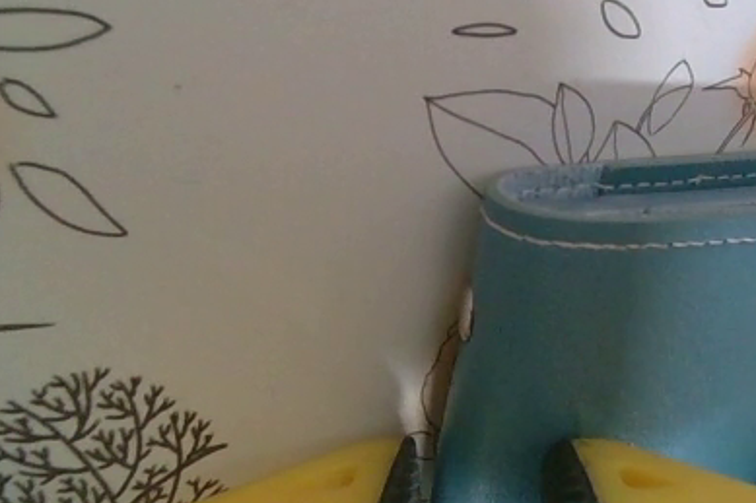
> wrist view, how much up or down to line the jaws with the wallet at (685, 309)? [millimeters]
21 mm up
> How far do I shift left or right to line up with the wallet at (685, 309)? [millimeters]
23 mm right
